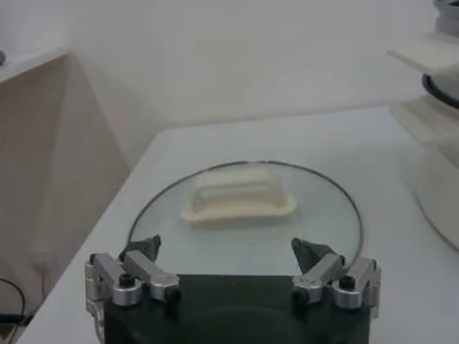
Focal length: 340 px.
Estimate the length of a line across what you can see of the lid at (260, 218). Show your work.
True span ≈ 28.8 cm
Edges: (137, 218), (361, 218)
Span in the image = 361 − 137 = 224 px
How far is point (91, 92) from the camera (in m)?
0.737
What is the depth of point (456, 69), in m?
0.230
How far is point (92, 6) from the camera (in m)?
0.653
